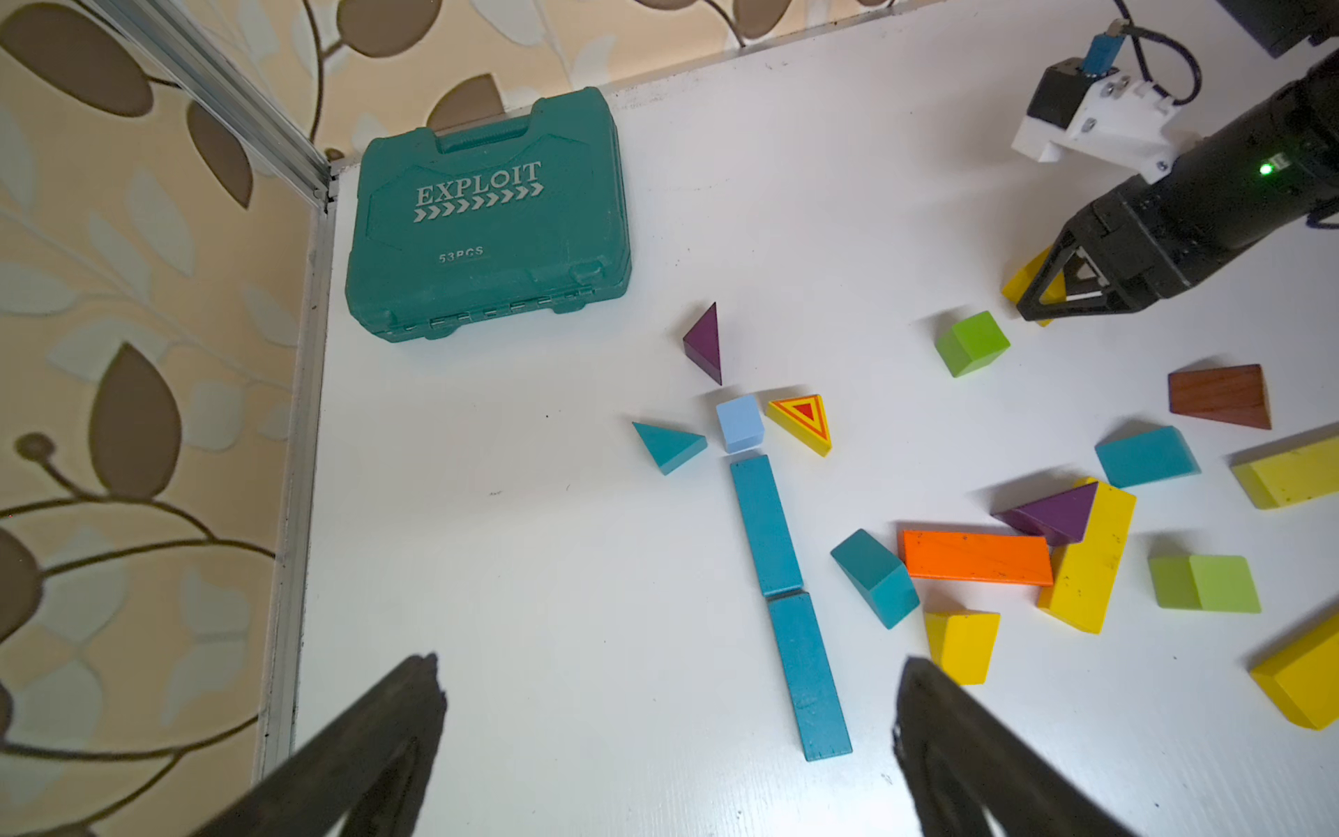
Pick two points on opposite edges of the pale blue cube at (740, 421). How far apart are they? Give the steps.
Actual span ≈ 3.7 cm
Endpoints: (734, 399), (748, 450)
Span in pixels = √((748 - 734)² + (450 - 399)²) = 53 px
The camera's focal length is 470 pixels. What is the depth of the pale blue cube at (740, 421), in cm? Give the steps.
Depth = focal length × actual span / span in pixels = 470 × 3.7 / 53 = 32.8 cm
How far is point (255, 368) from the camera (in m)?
0.440
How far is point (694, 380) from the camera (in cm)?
39.0
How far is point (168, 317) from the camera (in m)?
0.381
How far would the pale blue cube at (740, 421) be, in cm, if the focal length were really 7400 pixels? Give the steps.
Depth = focal length × actual span / span in pixels = 7400 × 3.7 / 53 = 516.6 cm
